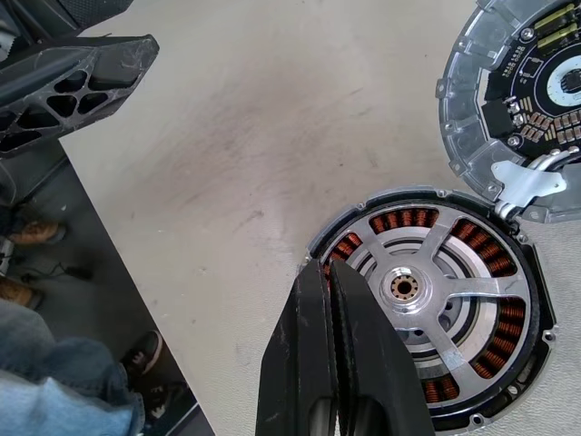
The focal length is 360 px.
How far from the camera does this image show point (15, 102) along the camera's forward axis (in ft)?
0.32

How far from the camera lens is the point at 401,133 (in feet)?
0.61

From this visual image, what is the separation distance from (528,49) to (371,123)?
0.09 m

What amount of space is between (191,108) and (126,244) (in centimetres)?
12.2

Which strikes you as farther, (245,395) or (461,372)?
(245,395)

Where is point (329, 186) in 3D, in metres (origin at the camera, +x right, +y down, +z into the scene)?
(0.022, -0.016, 0.189)

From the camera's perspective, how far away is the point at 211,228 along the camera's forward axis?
0.683 ft

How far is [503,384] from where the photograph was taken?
0.10 meters

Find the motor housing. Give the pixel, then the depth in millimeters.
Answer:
[508, 350], 105 millimeters

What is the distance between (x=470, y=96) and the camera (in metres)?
0.12

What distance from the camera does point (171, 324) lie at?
0.18 metres

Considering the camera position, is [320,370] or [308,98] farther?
[308,98]

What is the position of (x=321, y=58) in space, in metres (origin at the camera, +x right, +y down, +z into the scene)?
(0.025, -0.112, 0.253)

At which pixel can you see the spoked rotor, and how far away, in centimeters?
[427, 296], 10.7 centimeters

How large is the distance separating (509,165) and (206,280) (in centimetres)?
14.6

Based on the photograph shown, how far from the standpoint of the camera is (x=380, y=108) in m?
0.20

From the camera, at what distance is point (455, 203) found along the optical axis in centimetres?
12.2

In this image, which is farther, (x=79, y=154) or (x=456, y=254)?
(x=79, y=154)

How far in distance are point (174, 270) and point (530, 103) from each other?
0.18 meters
